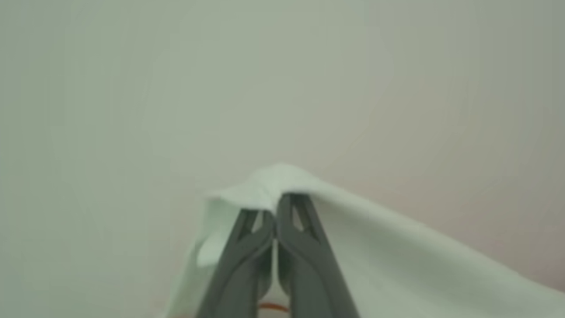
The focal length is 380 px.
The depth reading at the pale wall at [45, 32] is 19.9 centimeters.
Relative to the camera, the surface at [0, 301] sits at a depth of 20.0 centimeters.
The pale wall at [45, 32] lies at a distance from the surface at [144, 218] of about 11.6 centimeters.
